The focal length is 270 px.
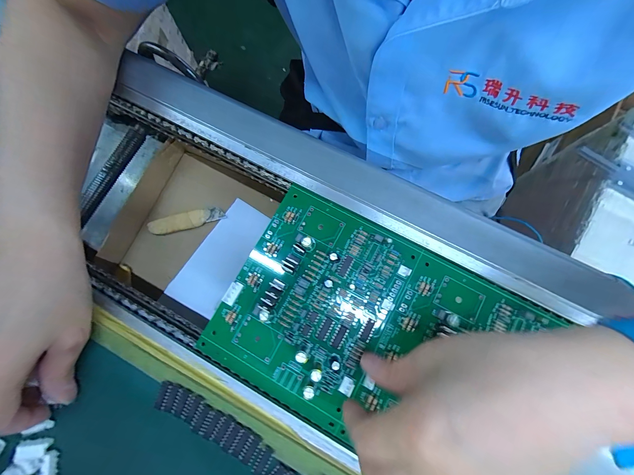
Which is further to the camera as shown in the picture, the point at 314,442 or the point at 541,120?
the point at 314,442

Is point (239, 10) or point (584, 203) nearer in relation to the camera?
point (584, 203)

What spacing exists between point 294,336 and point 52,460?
198mm

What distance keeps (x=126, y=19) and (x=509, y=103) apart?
327 mm

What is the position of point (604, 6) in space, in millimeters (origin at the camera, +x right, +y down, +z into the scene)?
(139, -112, 131)

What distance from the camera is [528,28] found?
15.4 centimetres

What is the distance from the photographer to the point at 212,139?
25.7 centimetres

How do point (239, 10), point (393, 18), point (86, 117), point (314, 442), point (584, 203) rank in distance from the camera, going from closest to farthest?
point (393, 18)
point (314, 442)
point (86, 117)
point (584, 203)
point (239, 10)

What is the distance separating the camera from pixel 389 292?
0.23 meters

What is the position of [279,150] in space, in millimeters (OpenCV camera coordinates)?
(-35, -81, 251)

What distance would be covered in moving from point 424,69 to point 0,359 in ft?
1.07

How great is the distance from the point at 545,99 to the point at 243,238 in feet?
1.04

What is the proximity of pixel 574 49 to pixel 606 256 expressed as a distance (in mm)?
496

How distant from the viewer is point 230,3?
1.09 m

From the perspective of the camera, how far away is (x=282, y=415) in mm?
207

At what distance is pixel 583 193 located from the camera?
52.8 cm

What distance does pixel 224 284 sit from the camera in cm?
34.8

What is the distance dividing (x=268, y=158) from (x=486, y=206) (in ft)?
1.07

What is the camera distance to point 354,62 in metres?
0.21

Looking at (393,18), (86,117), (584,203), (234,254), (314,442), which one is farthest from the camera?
(584,203)

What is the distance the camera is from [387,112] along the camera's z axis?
9.07 inches

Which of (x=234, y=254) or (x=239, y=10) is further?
(x=239, y=10)

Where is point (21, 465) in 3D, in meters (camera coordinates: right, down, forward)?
(-0.217, 0.168, 0.198)
